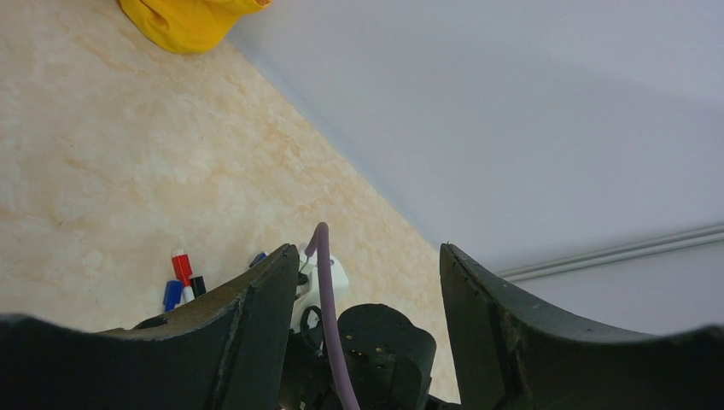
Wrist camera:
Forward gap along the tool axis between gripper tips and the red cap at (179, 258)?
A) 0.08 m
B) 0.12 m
B
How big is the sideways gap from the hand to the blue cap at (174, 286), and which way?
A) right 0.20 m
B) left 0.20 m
B
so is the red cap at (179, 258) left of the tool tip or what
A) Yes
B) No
A
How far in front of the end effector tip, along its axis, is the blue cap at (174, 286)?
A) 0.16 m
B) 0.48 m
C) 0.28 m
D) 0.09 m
D
